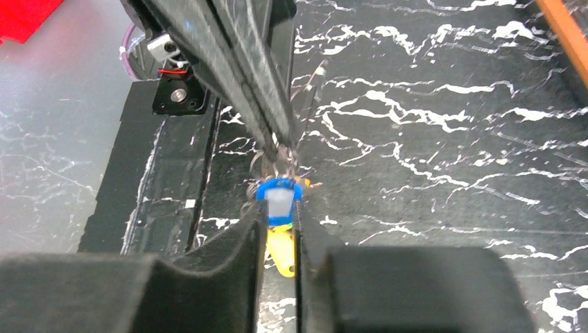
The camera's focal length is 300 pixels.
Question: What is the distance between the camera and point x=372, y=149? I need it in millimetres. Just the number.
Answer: 321

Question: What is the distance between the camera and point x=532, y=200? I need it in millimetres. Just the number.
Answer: 279

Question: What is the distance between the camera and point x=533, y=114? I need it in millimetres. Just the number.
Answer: 316

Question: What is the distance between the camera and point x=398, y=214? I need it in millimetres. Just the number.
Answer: 289

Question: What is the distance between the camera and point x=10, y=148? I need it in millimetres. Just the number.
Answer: 385

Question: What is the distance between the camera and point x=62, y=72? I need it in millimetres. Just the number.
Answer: 435

